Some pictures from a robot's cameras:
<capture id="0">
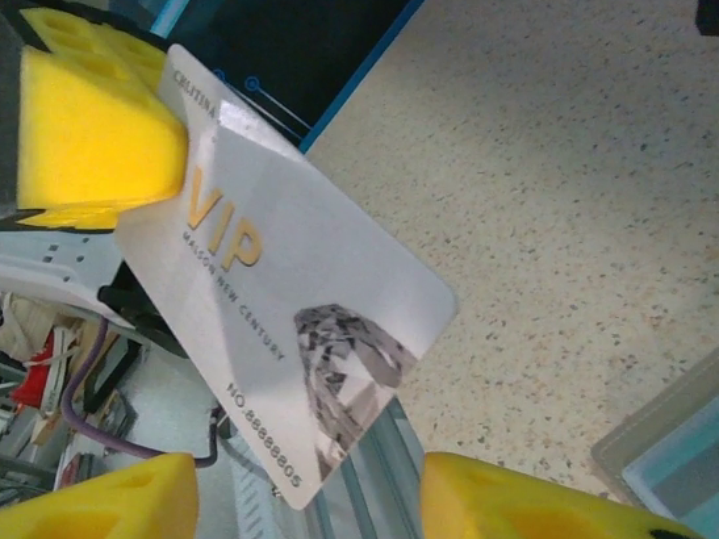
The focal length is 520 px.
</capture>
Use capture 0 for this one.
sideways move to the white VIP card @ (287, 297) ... Left by 0.004 metres.
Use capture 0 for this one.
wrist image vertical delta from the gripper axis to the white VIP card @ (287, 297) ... Up by 0.031 metres.
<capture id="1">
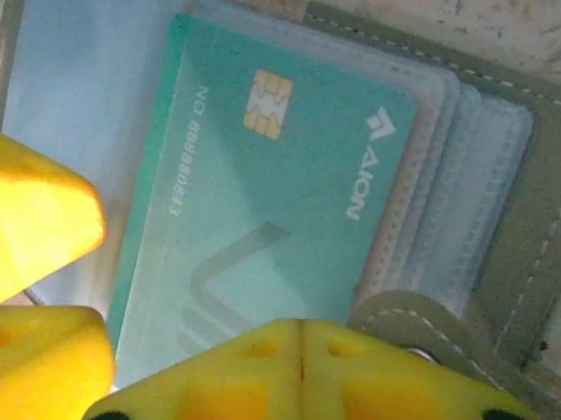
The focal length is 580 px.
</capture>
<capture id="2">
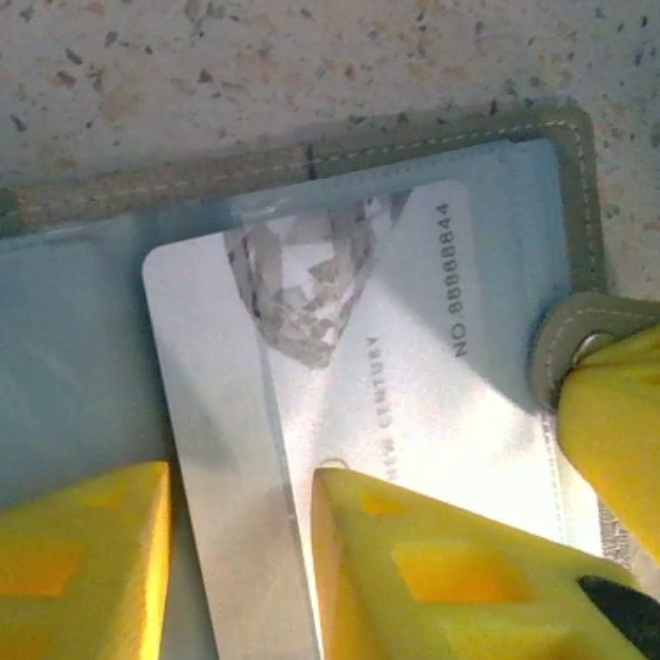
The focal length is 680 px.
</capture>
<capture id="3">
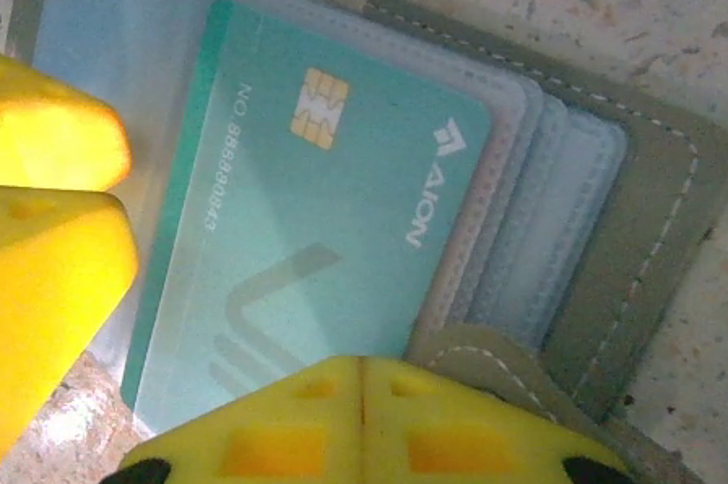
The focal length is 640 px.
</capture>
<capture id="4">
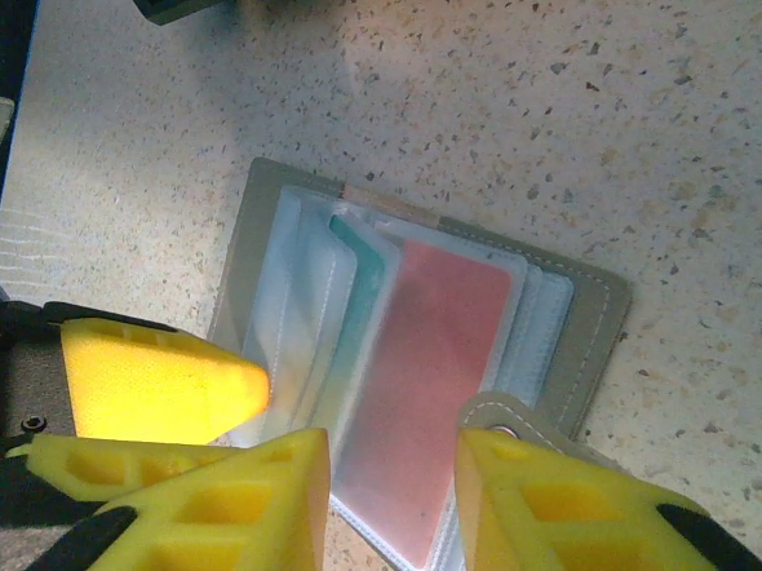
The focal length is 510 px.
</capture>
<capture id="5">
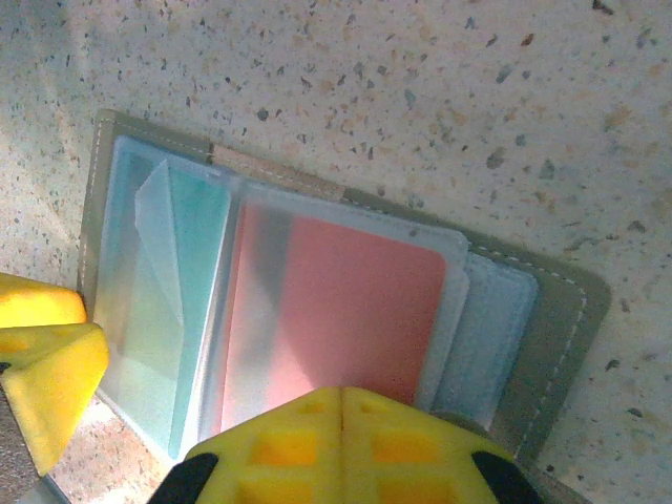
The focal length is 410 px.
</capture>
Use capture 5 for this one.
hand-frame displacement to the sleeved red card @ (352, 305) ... Right by 0.002 metres / up by 0.020 metres / forward by 0.013 metres.
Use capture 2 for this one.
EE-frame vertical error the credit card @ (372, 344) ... Up by 0.009 metres.
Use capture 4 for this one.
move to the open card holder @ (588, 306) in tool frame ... Right by 0.048 metres / up by 0.009 metres / forward by 0.038 metres.
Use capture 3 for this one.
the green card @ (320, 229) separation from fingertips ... 0.024 metres.
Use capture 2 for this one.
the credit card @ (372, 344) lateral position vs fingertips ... Right by 0.021 metres.
